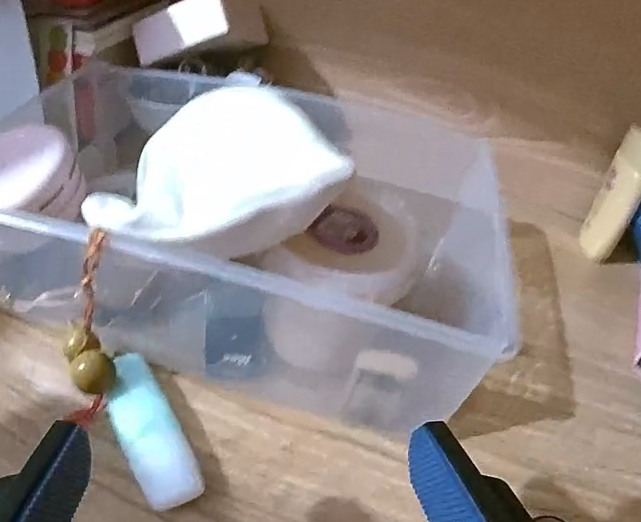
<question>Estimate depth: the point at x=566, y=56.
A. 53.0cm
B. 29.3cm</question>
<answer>B</answer>
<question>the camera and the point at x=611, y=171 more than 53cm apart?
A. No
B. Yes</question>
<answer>A</answer>
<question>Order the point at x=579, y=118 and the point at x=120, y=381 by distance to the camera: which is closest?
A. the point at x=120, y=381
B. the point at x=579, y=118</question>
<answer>A</answer>
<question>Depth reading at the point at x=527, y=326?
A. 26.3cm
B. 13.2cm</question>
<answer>A</answer>
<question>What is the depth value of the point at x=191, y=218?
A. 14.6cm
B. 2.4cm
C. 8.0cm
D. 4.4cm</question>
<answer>A</answer>
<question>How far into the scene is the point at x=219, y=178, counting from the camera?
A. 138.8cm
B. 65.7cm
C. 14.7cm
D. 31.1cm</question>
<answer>C</answer>
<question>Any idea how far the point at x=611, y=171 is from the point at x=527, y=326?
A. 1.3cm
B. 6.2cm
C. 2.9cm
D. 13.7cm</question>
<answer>D</answer>
